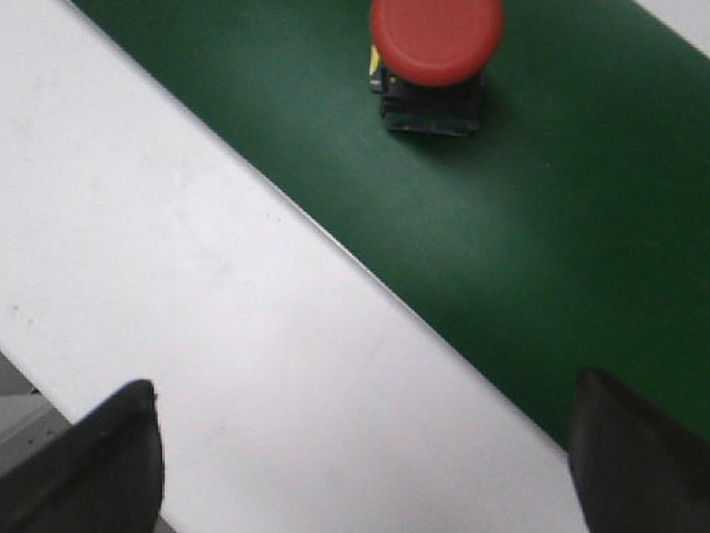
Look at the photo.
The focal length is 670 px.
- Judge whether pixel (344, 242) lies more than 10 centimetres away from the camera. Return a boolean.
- true
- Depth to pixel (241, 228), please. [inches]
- 13.3 inches
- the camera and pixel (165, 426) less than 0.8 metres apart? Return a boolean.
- true
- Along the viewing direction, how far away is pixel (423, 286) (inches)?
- 10.2 inches
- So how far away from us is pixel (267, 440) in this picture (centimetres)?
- 32.9 centimetres
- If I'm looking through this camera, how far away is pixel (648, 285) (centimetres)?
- 25.1 centimetres
